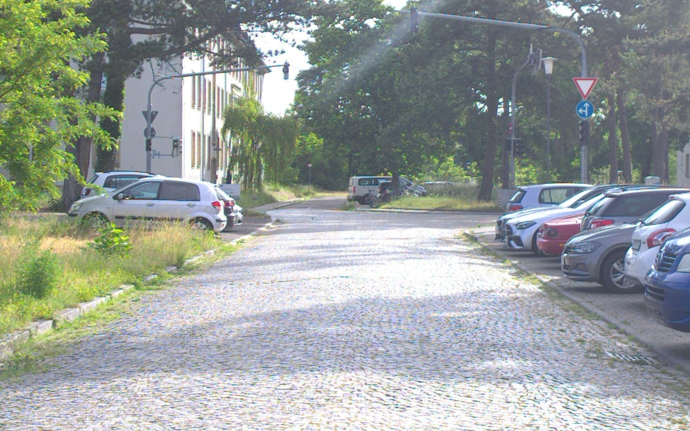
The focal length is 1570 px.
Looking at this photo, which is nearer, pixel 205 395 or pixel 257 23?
pixel 205 395

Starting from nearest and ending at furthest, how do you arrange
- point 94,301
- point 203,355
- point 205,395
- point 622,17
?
1. point 205,395
2. point 203,355
3. point 94,301
4. point 622,17

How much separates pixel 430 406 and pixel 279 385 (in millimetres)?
1327

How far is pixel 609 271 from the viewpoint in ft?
72.8

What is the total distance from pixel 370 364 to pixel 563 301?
336 inches

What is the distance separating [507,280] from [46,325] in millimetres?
10635

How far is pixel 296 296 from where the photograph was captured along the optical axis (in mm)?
20131

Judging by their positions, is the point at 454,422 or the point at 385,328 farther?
the point at 385,328

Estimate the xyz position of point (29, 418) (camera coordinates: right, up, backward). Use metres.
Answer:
(-2.08, -1.33, -10.35)

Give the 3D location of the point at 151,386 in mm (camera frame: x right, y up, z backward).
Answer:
(-1432, -1260, -11615)

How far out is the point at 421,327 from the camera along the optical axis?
52.9 feet

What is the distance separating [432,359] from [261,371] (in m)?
1.90

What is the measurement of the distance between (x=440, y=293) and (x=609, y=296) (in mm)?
2570

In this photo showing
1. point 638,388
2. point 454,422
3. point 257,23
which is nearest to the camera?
point 454,422

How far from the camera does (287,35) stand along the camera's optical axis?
57004 mm

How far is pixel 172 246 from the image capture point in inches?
1129

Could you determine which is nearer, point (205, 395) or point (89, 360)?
point (205, 395)

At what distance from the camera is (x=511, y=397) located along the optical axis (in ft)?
37.3

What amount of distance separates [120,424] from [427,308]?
29.8ft

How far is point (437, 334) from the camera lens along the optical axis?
15.6 m

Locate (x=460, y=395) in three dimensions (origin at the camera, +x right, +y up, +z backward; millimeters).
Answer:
(832, -1289, -11338)

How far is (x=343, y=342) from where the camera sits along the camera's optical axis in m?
14.8

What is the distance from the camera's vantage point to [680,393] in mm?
12299
